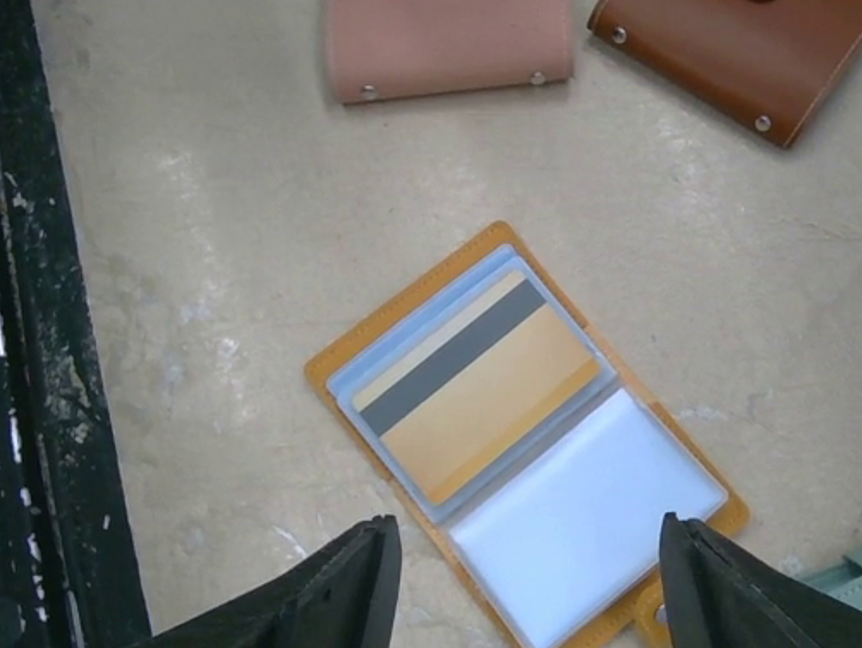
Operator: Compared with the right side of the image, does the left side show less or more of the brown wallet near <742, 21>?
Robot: less
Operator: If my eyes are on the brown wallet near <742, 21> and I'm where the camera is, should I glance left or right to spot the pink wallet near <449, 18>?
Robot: left
